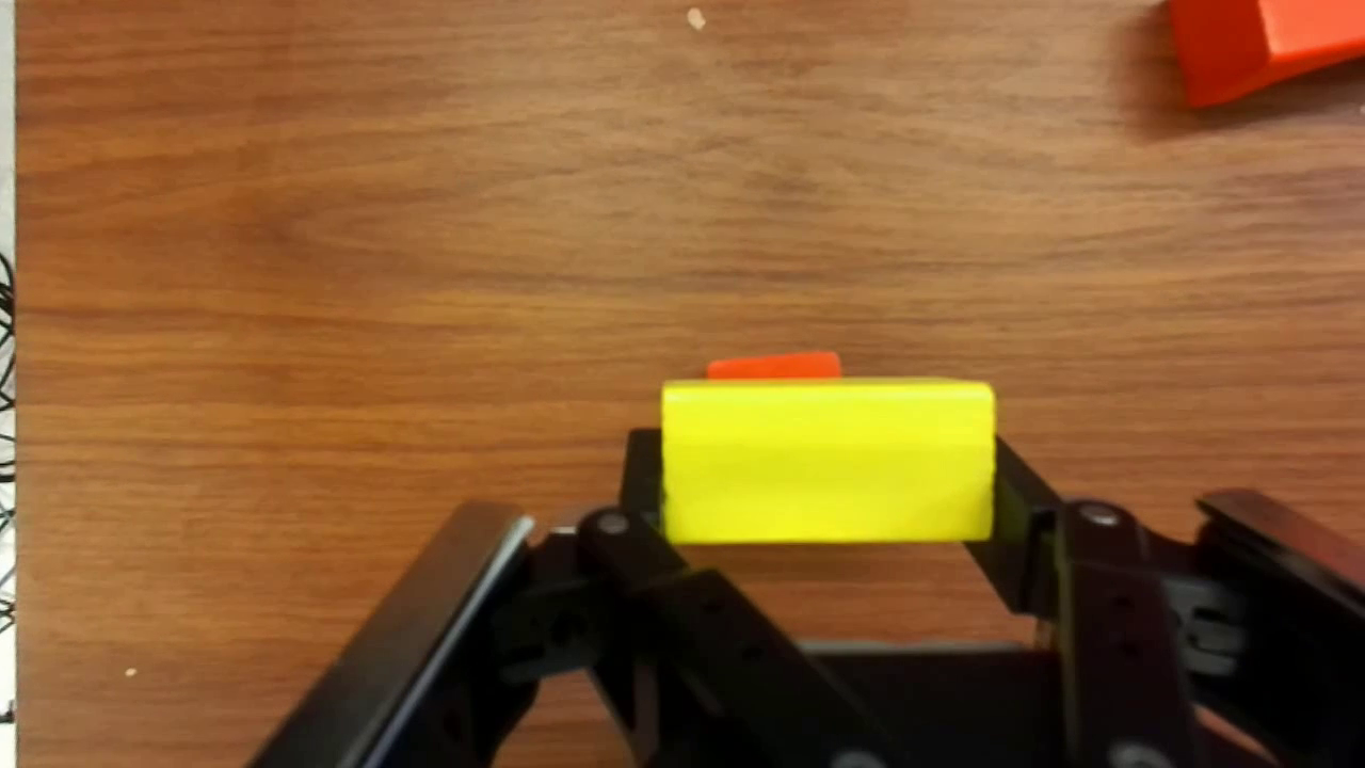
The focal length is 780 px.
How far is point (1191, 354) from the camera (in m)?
0.20
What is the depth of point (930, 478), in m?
0.14
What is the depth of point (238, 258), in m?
0.21
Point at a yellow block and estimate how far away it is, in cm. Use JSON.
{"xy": [807, 460], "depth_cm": 14.2}
